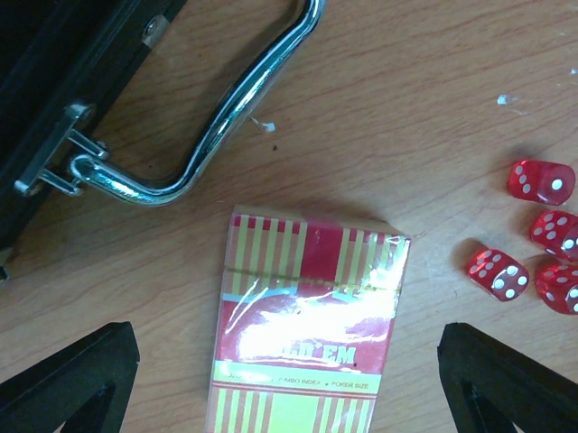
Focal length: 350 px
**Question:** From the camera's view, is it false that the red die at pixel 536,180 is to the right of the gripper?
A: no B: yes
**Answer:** A

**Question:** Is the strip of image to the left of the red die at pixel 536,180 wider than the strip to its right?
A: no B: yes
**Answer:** B

